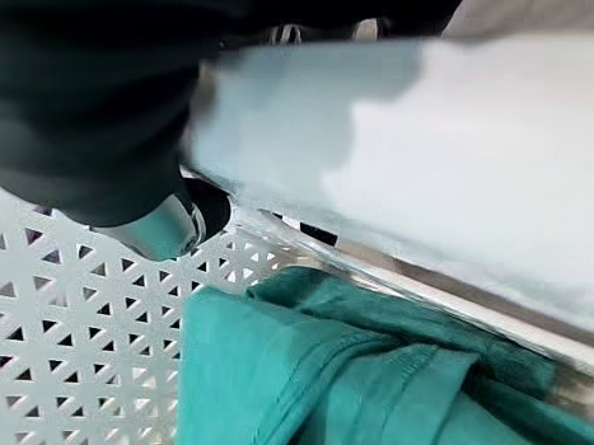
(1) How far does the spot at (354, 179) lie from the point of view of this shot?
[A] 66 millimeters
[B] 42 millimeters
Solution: A
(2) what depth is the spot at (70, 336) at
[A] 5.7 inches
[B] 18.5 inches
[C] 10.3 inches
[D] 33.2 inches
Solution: A
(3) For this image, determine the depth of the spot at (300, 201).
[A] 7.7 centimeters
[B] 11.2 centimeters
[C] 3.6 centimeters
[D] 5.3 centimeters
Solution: A
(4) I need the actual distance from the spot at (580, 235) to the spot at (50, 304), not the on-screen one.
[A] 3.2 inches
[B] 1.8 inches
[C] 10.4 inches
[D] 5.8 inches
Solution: D
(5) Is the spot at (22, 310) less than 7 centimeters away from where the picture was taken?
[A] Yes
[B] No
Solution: B
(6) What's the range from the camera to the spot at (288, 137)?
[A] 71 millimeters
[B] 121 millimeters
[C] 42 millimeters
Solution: A
